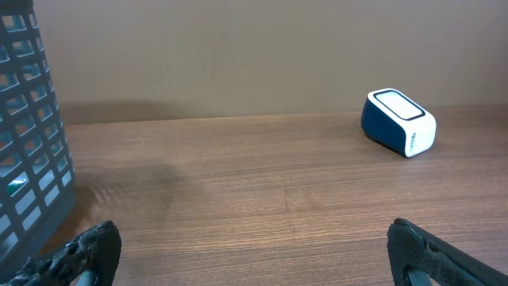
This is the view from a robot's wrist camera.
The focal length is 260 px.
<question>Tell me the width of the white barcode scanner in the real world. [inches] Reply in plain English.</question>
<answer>The estimated width of the white barcode scanner is 5.5 inches.</answer>
